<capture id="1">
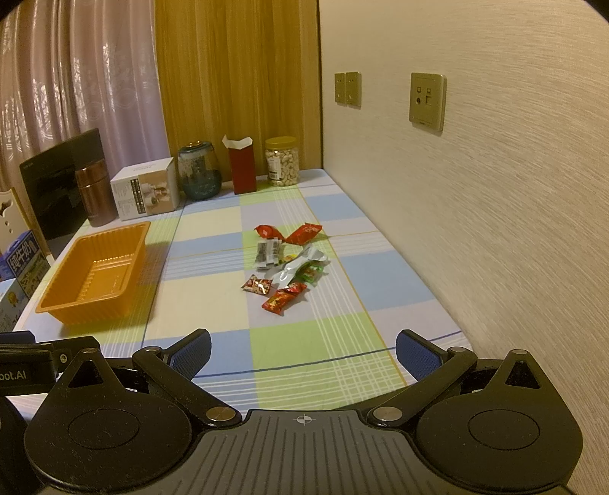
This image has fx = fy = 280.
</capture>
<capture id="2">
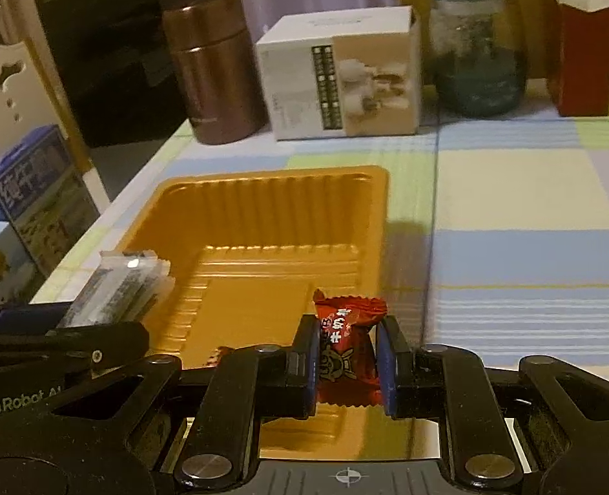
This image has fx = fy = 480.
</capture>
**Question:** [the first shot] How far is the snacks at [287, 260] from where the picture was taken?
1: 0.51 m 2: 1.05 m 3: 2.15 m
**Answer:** 1

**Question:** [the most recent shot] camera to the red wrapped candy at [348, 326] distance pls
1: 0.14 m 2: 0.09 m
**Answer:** 1

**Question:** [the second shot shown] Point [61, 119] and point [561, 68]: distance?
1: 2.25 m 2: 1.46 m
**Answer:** 2

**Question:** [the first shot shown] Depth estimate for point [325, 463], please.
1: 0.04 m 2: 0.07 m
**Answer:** 1

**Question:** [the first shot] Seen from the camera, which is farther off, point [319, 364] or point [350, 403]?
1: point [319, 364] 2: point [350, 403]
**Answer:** 1

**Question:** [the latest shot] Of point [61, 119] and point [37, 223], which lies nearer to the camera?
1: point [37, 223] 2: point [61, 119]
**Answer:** 1

